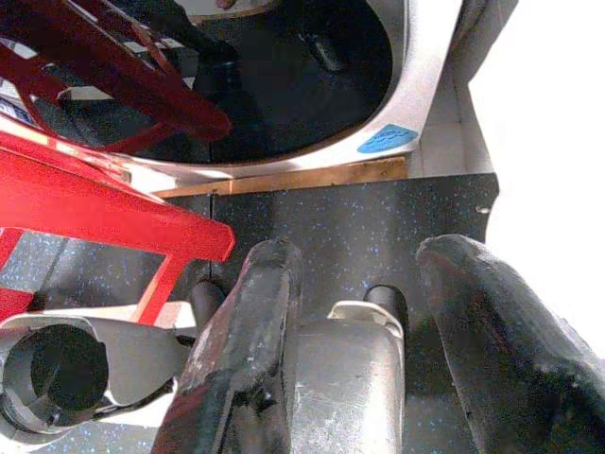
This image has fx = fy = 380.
- Looking at this photo, would you say the point at <506, 36> is nearer to the camera than the dark speckled floor near <311, 218>?
A: Yes
B: No
- A
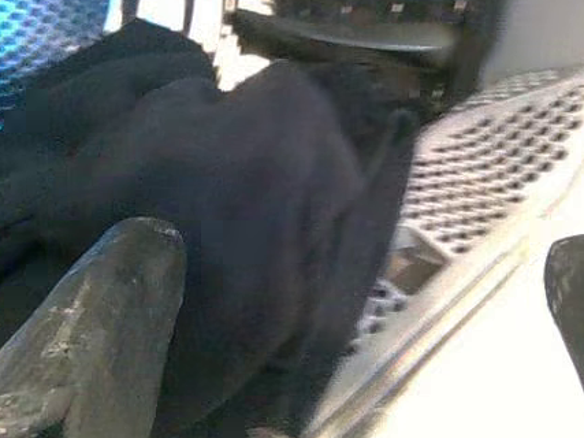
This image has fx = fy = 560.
- Looking at this photo, would you say the point at <378, 431> is nearer to the camera than the point at <126, 2>?
A: No
B: Yes
- B
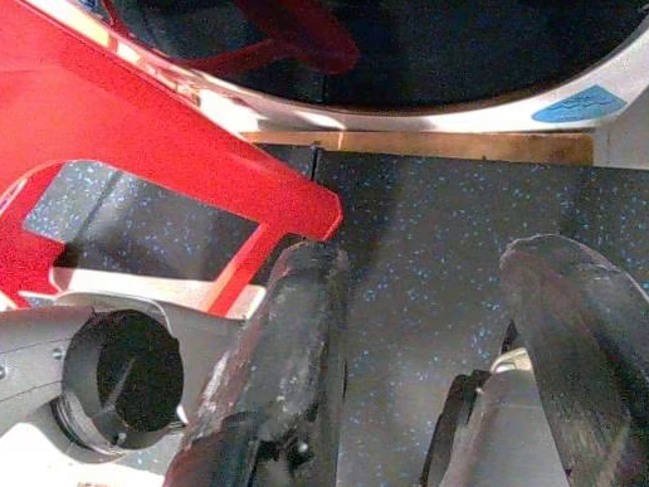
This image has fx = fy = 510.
- Looking at this photo, would you say the point at <209, 254> is nearer to the camera than the red stool near <111, 116>?
A: No
B: Yes
- A
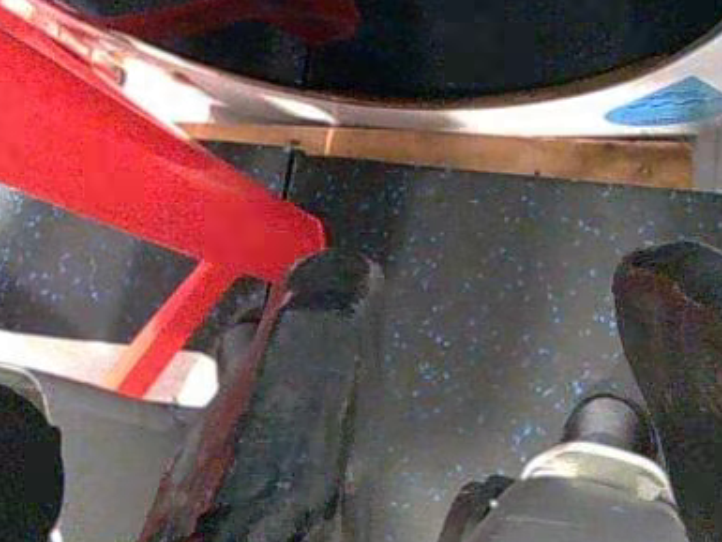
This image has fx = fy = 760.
- Looking at this photo, would you say the dark speckled floor near <535, 250> is nearer to the camera than the point at <74, 188>?
A: Yes
B: No
- B
